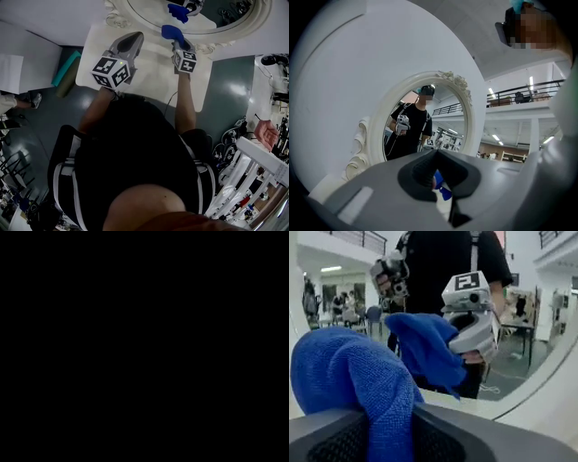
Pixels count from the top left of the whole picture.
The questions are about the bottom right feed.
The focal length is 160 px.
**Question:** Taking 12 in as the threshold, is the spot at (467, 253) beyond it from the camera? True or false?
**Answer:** true

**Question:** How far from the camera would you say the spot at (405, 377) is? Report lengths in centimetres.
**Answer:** Roughly 10.2 cm.

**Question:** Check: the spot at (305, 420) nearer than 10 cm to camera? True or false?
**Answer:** true

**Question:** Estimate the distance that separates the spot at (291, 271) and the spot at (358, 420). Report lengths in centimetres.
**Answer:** Straight line: 32.1 cm.

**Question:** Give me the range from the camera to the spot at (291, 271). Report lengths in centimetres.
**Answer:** Estimated at 21.6 cm.

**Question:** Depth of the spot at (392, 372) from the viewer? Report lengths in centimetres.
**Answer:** Maybe 9.9 cm.

